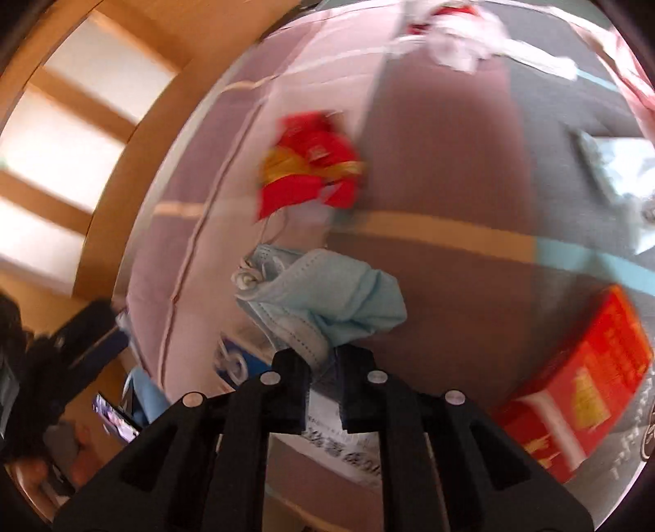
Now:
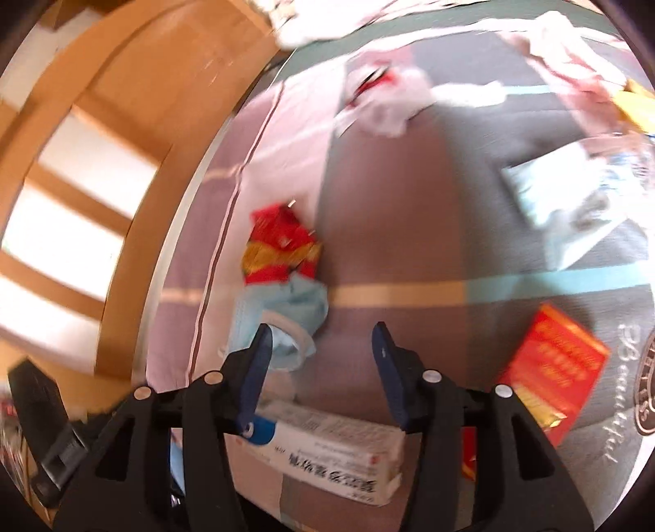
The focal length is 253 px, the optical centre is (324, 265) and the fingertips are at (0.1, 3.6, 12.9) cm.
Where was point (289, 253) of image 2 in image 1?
[321, 168]
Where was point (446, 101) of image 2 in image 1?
[518, 57]
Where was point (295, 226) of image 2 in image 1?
[332, 138]
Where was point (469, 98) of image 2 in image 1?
[541, 63]
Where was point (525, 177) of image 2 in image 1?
[605, 150]
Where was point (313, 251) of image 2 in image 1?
[351, 169]
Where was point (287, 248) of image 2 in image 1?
[319, 162]
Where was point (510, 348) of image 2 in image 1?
[573, 325]
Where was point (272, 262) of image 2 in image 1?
[299, 173]
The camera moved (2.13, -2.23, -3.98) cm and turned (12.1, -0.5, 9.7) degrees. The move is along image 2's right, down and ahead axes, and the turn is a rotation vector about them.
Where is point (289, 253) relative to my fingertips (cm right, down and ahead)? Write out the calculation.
In image 1: (321, 168)
Lens distortion: too large to triangulate
Estimated depth ≈ 19.8 cm
Right of the camera = (x − centre x) × depth / focal length = (289 − 324) × 19.8 / 253 = -2.7 cm
Down from the camera = (y − centre y) × depth / focal length = (253 − 265) × 19.8 / 253 = -0.9 cm
From the fingertips = (right, down, depth) − fingertips = (-2.7, -0.9, 19.8) − (0.1, 3.6, 12.9) = (-2.8, -4.5, 6.9) cm
Between the fingers? no
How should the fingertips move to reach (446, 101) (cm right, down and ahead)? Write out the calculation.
In image 1: (518, 57)
Lens distortion: too large to triangulate
Estimated depth ≈ 18.7 cm
Right of the camera ≈ 11.9 cm
Down from the camera ≈ -16.1 cm
From the fingertips = (right, down, depth) − fingertips = (11.9, -16.1, 18.7) − (0.1, 3.6, 12.9) = (11.8, -19.7, 5.8) cm
Between the fingers? no
